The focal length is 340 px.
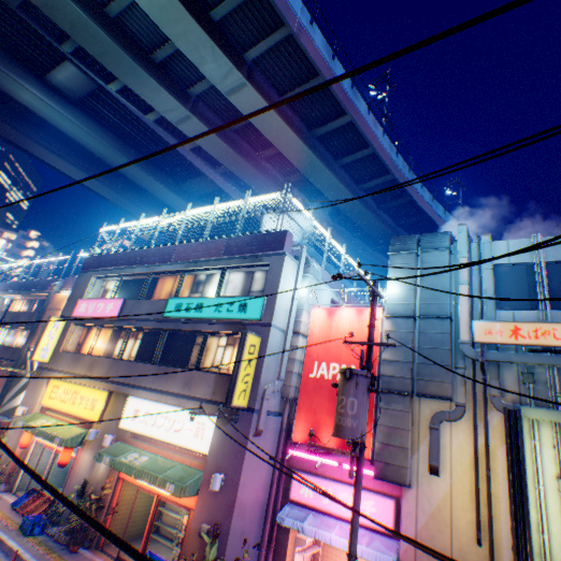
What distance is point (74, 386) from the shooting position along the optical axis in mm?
18866

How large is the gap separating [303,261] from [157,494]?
34.1 feet

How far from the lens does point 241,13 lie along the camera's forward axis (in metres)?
17.6

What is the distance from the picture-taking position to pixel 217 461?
1230 cm

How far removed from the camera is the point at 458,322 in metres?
11.1

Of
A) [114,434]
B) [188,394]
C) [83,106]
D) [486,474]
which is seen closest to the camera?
[486,474]

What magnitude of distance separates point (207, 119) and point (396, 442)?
23192 mm

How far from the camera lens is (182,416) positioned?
14082 millimetres

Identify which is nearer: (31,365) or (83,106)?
(31,365)

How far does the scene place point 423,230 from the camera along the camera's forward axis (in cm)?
3461

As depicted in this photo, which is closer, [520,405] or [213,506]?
[520,405]

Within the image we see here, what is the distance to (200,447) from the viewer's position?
42.8ft

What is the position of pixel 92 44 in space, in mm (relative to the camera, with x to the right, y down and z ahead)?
(-10778, -13694, 19663)

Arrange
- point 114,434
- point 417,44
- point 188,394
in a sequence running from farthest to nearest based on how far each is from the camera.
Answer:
point 114,434 > point 188,394 > point 417,44

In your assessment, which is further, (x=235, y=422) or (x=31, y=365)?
(x=31, y=365)

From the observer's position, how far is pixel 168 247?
18.9 meters

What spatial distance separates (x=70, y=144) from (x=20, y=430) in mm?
26743

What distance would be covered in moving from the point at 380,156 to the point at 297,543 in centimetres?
2380

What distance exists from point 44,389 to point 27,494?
5.02m

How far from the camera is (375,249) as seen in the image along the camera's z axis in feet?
130

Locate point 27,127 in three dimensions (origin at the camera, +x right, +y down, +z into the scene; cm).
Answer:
(-2287, -1406, 3186)

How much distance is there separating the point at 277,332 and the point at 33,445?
1523cm

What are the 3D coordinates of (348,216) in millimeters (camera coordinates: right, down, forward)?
(6496, -6123, 31658)
